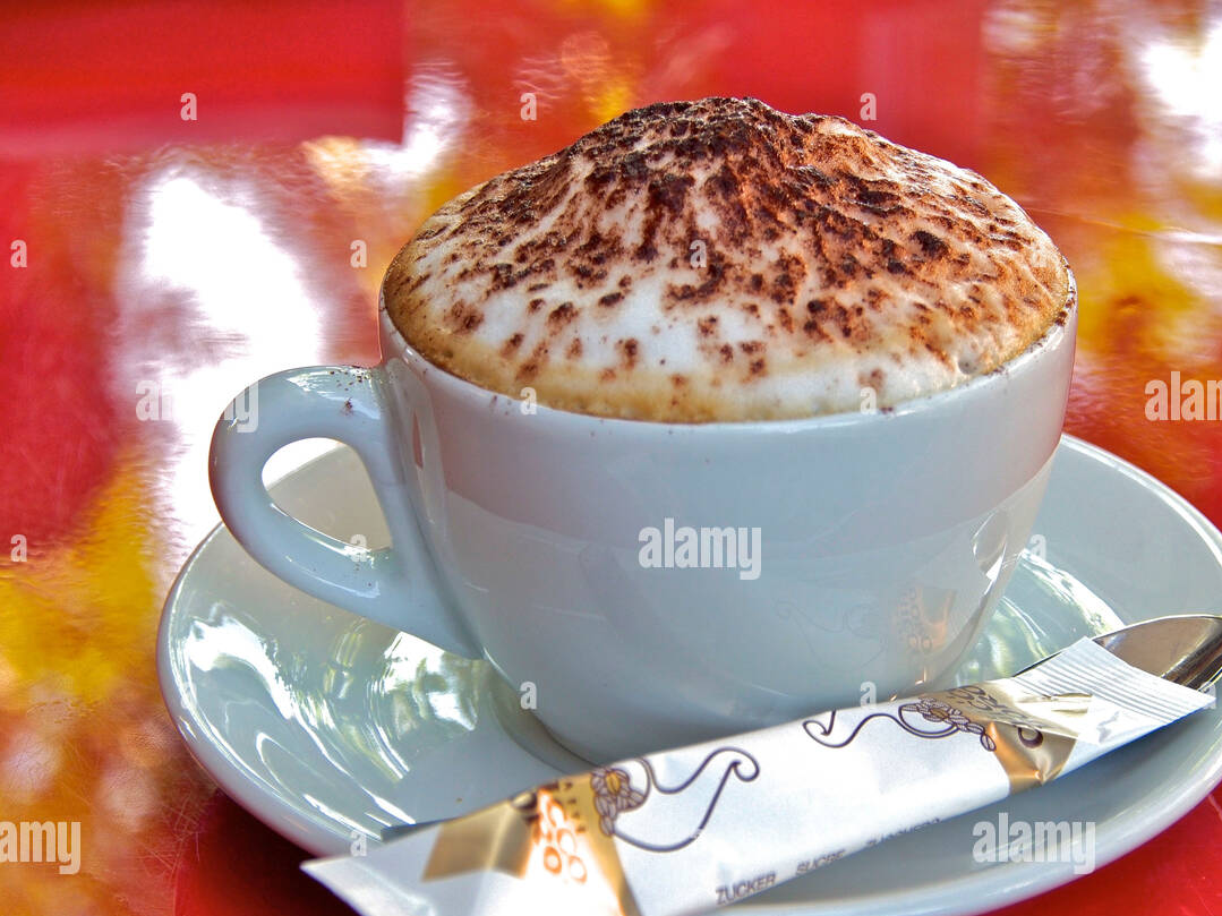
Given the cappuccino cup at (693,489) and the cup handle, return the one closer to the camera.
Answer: cappuccino cup
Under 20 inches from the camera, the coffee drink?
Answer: yes
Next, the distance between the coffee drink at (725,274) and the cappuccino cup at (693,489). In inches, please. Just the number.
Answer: 1.1
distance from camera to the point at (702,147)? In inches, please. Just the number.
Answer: 11.3
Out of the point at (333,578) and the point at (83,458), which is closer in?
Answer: point at (333,578)
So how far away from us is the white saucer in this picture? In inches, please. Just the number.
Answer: 12.3
